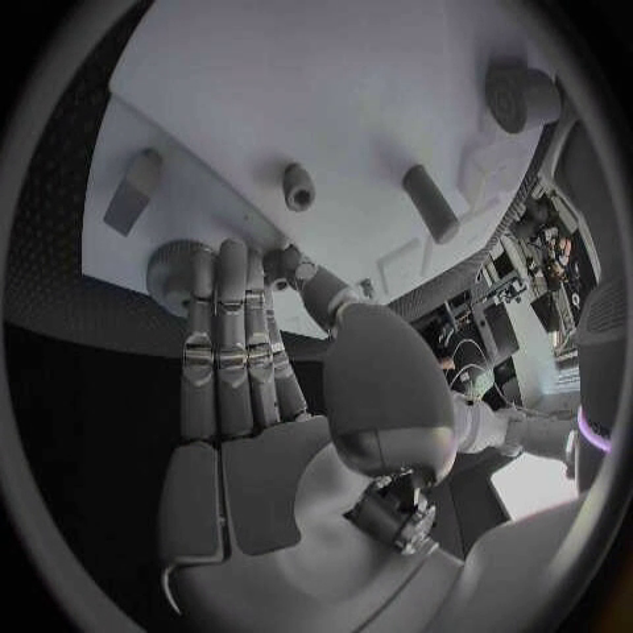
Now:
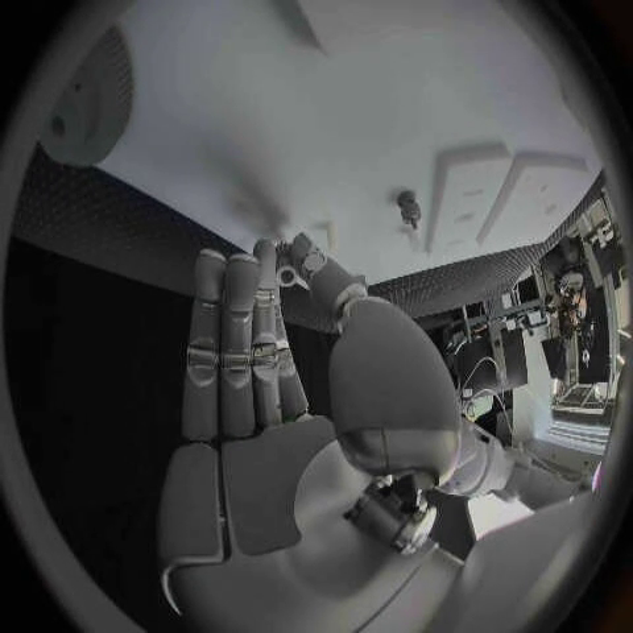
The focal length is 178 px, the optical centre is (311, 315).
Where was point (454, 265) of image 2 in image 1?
[414, 290]
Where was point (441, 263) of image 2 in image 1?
[401, 294]
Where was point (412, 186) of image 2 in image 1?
[367, 276]
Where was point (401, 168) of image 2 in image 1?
[359, 273]
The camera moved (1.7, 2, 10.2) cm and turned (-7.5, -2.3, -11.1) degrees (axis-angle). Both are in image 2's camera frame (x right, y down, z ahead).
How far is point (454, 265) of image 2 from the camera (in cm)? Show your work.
Match in image 1: (414, 290)
Lens distortion: too large to triangulate
Depth: about 21.5 cm
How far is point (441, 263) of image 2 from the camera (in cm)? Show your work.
Match in image 1: (401, 294)
Lens distortion: too large to triangulate
Depth: about 19.9 cm
